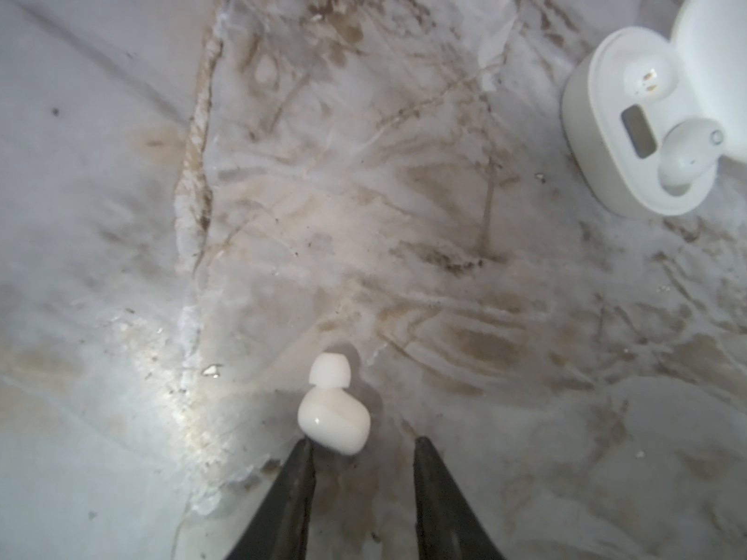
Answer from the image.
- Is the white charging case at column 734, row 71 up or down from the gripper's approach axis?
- Up
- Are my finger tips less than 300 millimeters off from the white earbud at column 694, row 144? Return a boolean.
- True
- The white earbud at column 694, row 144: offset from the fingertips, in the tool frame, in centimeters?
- 10.2 centimeters right / 7.9 centimeters up / 4.3 centimeters forward
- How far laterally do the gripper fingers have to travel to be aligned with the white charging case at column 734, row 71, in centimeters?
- 12.1 centimeters right
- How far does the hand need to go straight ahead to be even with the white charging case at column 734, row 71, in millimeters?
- 59 millimeters
